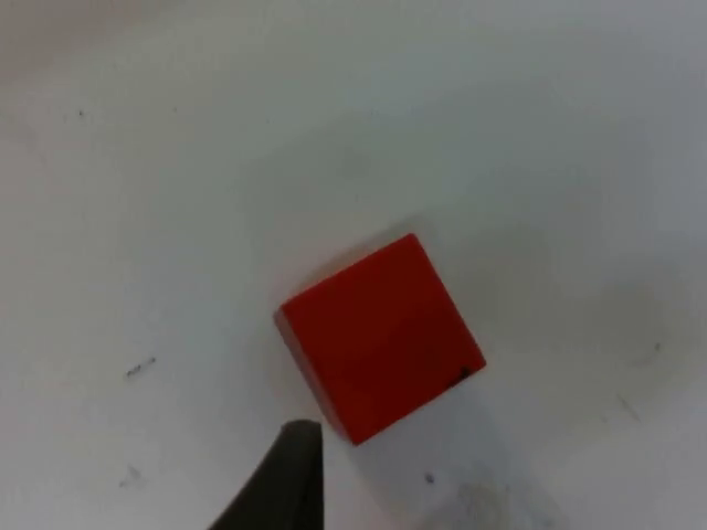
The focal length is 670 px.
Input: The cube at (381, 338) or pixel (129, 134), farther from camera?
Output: pixel (129, 134)
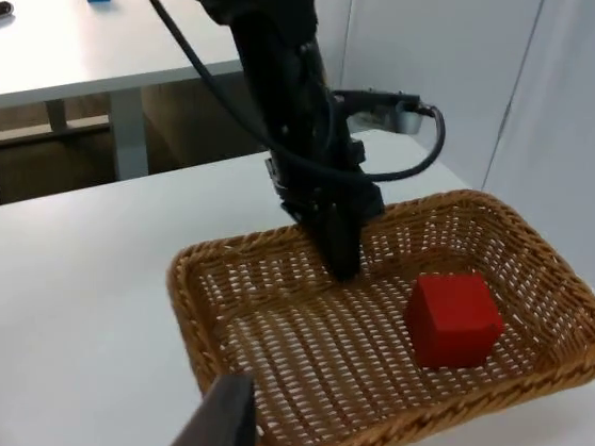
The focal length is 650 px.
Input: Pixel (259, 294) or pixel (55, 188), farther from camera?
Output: pixel (55, 188)
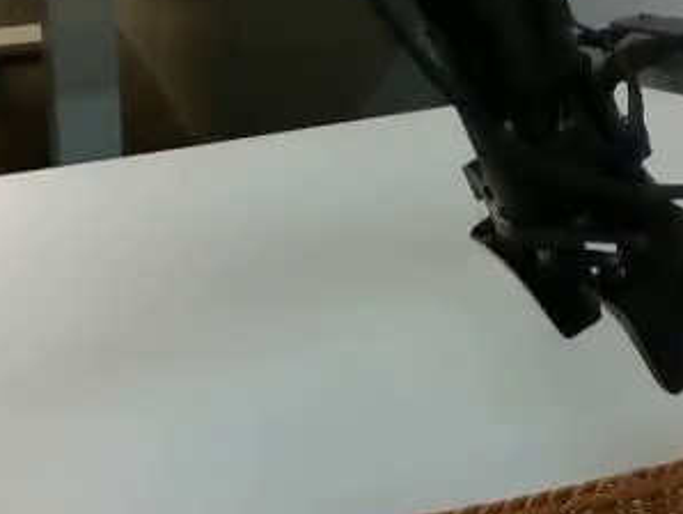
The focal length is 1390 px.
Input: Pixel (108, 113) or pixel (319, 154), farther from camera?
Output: pixel (108, 113)
